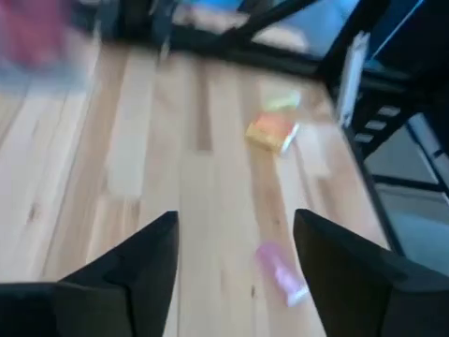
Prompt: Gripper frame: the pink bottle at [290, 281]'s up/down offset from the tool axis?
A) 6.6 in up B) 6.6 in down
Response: B) 6.6 in down

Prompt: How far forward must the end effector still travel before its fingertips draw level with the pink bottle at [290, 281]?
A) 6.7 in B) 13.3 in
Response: A) 6.7 in

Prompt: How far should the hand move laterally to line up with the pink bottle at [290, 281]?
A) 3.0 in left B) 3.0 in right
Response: B) 3.0 in right

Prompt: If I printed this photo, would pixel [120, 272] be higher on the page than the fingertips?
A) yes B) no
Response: B) no

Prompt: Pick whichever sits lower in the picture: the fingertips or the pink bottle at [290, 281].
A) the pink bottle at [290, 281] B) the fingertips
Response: A) the pink bottle at [290, 281]

